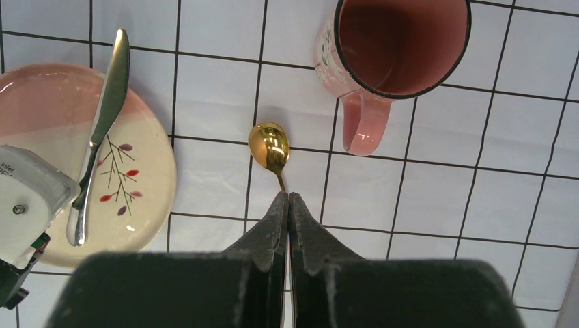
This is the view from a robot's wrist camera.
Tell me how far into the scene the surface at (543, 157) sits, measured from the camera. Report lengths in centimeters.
Maybe 32.4 cm.
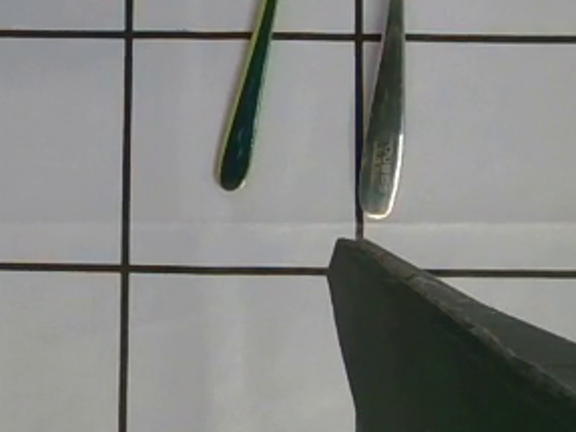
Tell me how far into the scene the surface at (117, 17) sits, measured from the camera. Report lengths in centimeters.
Maybe 30.2 cm.
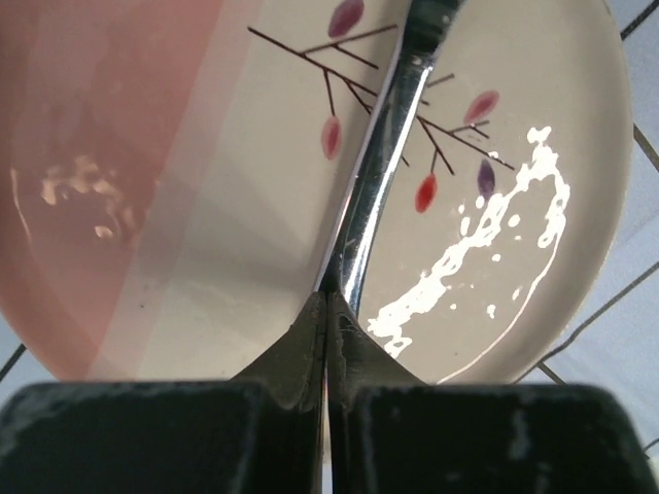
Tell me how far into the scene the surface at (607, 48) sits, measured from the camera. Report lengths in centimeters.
Maybe 12.7 cm.
